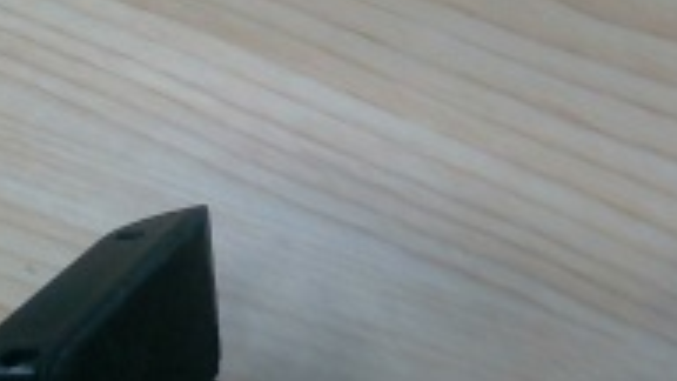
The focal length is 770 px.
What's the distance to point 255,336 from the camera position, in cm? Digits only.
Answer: 11.7
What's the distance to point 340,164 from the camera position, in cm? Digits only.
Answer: 13.4
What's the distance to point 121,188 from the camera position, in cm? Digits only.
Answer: 13.3
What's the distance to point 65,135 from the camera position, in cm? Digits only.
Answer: 14.0
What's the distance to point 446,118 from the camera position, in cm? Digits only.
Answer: 13.9
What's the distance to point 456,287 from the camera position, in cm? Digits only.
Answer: 12.0
